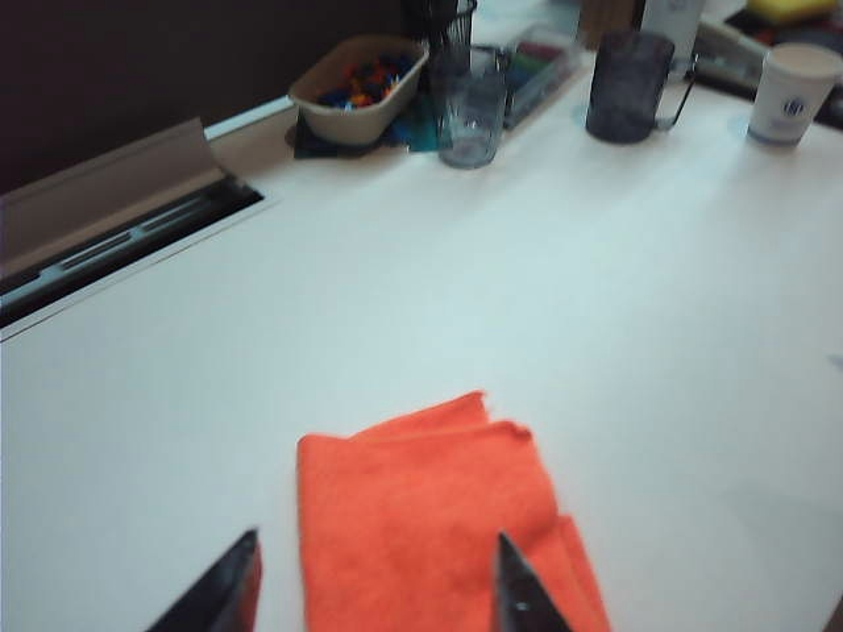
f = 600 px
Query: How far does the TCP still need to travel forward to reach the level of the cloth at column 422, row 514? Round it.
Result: about 19 cm
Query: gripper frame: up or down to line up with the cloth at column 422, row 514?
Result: down
